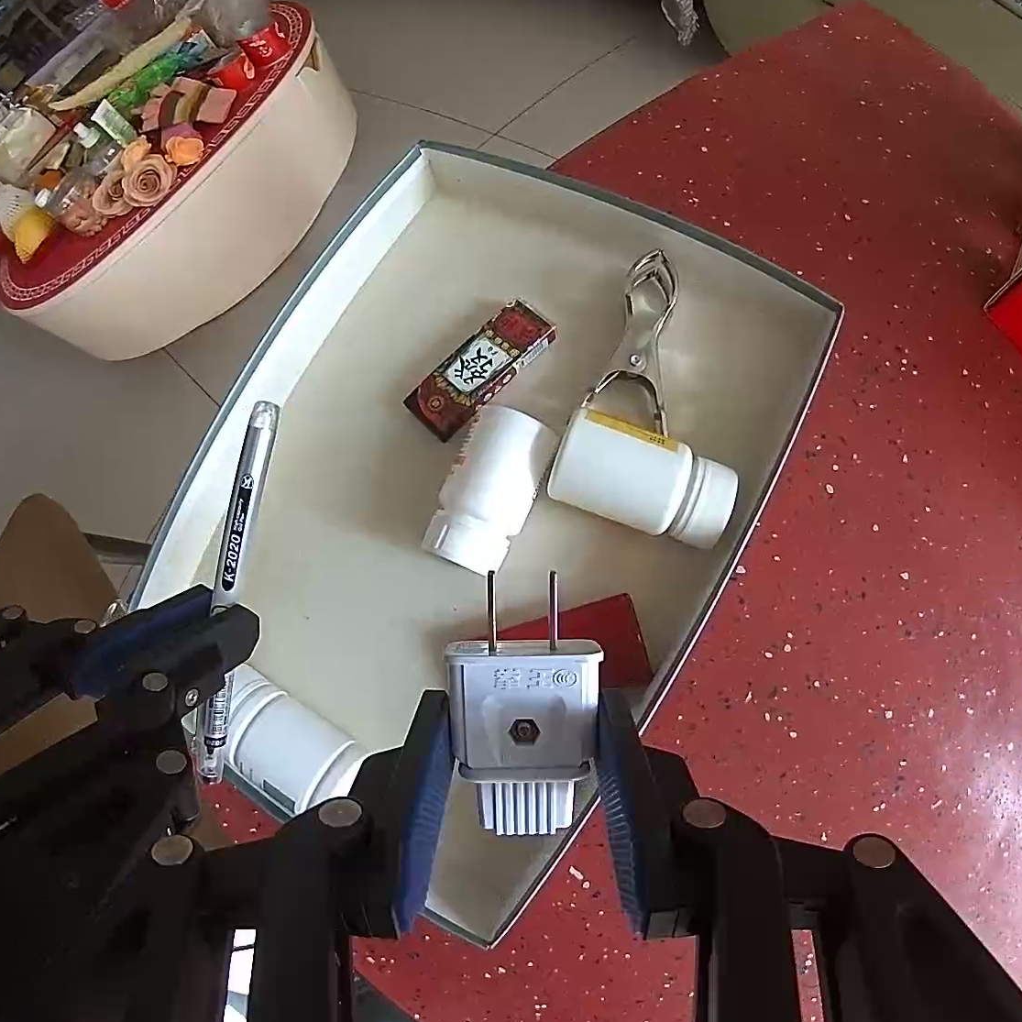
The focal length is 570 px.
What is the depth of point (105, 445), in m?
0.928
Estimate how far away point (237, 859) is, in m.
0.070
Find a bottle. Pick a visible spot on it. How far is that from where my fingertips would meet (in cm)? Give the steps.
Where the fingertips would meet: at (527, 716), depth ≈ 12.9 cm
Bottle: at (489, 490), depth ≈ 19.1 cm
Ahead = object depth - fingertip depth = 19.1 - 12.9 = 6.2 cm
Right of the fingertips ≈ -1.2 cm
Down from the fingertips ≈ -6.0 cm
Distance = √(ahead² + right² + down²) = √(6.2² + (-1.2)² + (-6.0)²) = 8.7 cm
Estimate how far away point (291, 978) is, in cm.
4.5
